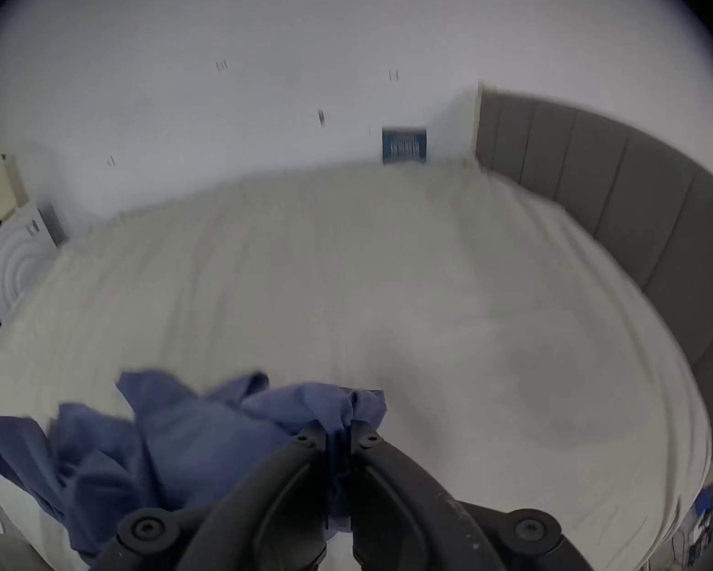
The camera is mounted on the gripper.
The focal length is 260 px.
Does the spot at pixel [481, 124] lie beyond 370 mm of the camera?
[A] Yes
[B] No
A
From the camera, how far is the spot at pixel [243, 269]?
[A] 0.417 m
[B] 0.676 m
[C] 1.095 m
A
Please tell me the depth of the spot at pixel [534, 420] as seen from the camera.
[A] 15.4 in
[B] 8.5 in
B
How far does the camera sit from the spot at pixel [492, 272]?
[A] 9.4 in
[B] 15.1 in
B
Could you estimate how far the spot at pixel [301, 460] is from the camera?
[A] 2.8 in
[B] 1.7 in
A
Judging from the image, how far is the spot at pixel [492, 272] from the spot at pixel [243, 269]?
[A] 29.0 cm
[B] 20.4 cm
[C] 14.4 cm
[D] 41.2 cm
D
